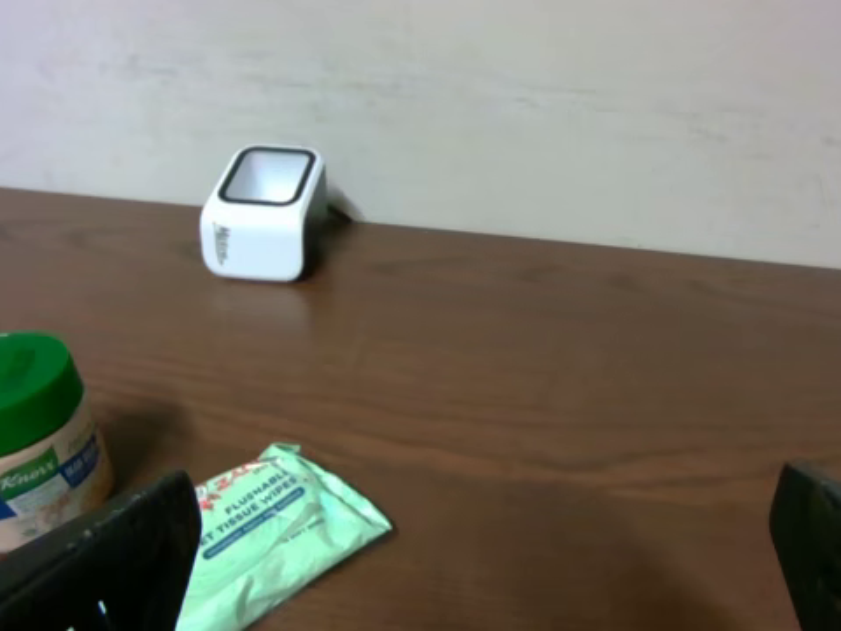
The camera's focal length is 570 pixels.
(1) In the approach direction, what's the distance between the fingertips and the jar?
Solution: 0.112m from the fingertips.
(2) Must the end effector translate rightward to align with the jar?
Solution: No
